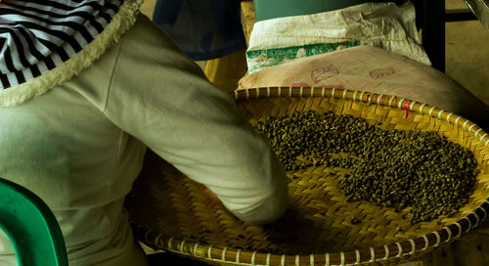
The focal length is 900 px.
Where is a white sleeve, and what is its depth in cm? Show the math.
Location: (194, 124)
Endpoints: (119, 46), (280, 214)
Apparent span = sqrt((280 - 119)**2 + (214 - 46)**2) = 233 px
Actual span ~ 33.9 cm
Distance from the camera = focal length * actual span / apparent span = 900 * 33.9 / 233 = 130.9 cm
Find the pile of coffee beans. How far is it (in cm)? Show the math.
Location: (377, 160)
Endpoints: (258, 125), (471, 190)
Apparent span = sqrt((471 - 258)**2 + (190 - 125)**2) = 223 px
Actual span ~ 40.4 cm
Distance from the camera = focal length * actual span / apparent span = 900 * 40.4 / 223 = 163.0 cm
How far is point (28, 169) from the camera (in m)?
1.289
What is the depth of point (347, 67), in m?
2.008
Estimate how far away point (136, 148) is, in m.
1.403
